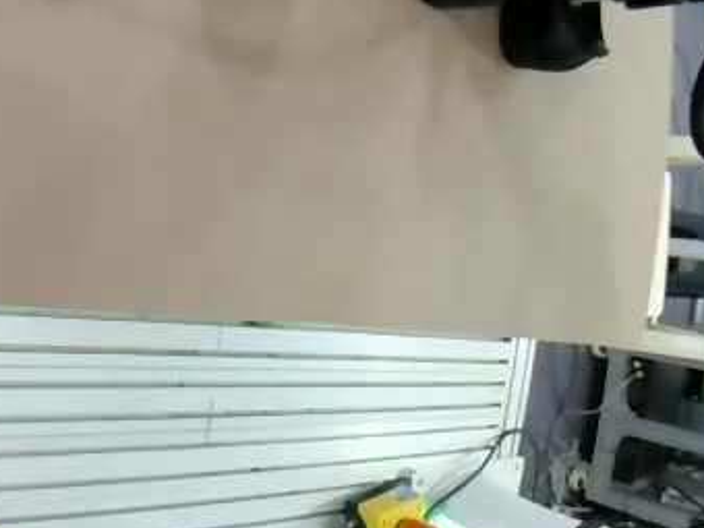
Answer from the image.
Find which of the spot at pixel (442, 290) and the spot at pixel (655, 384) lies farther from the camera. The spot at pixel (655, 384) is farther.
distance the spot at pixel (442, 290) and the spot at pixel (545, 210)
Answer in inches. ~7.3 in
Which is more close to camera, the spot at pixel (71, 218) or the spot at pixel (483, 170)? Should be the spot at pixel (71, 218).
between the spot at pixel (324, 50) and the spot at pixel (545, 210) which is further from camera The spot at pixel (545, 210) is further away.
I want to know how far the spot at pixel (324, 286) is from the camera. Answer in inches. It's about 23.6 in away.
